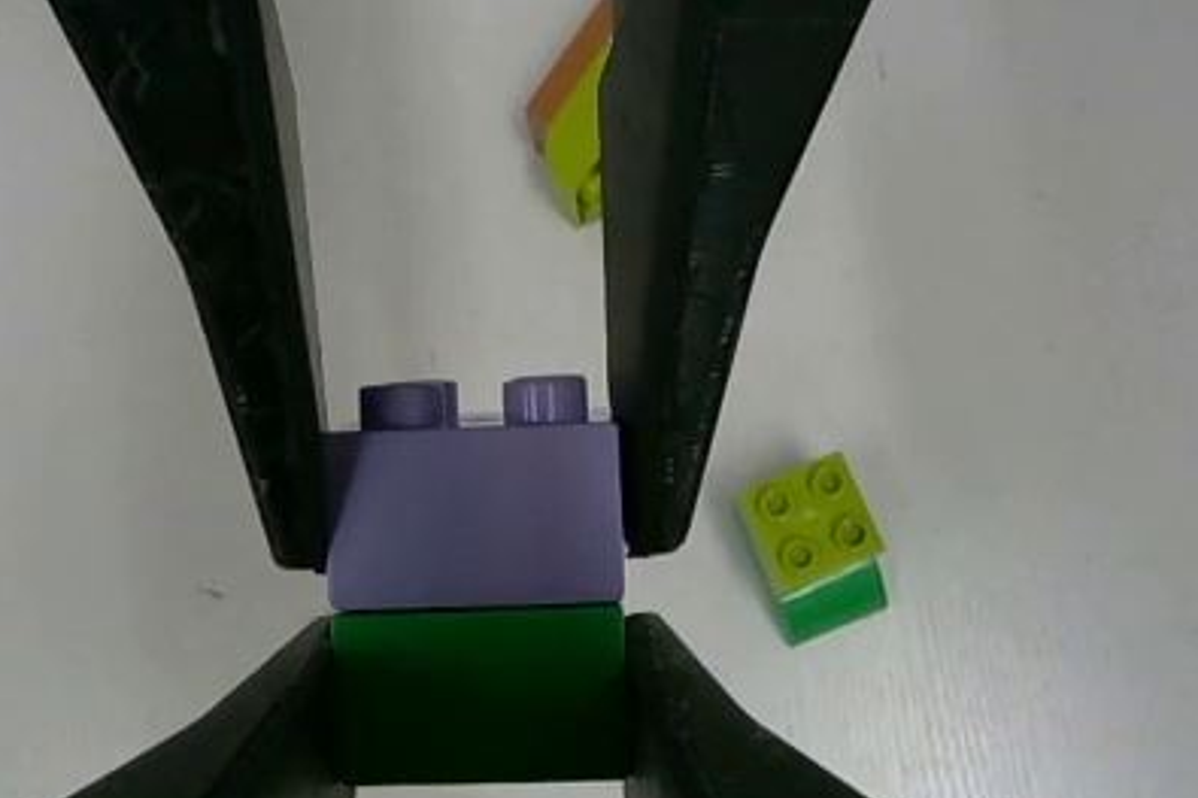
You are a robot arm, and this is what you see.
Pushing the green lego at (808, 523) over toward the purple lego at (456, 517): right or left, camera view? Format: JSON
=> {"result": "left"}
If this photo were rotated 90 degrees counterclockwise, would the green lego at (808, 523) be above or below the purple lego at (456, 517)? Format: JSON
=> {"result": "above"}
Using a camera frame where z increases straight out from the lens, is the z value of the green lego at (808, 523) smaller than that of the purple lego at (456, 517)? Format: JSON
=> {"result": "no"}
